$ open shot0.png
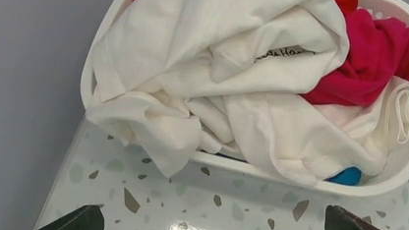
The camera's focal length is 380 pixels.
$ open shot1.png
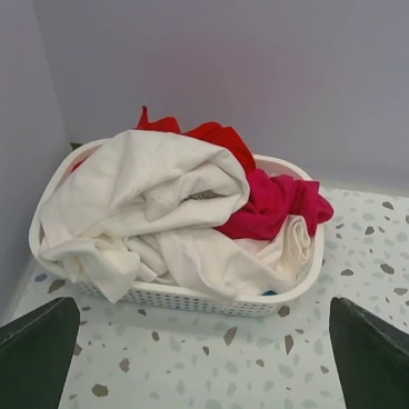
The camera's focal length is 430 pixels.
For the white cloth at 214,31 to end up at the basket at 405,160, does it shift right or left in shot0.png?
right
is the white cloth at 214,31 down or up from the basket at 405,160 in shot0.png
up
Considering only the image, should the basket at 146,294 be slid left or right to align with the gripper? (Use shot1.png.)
right
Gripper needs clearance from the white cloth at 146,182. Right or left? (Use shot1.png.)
right
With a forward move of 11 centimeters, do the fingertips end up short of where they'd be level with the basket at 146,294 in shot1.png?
Yes
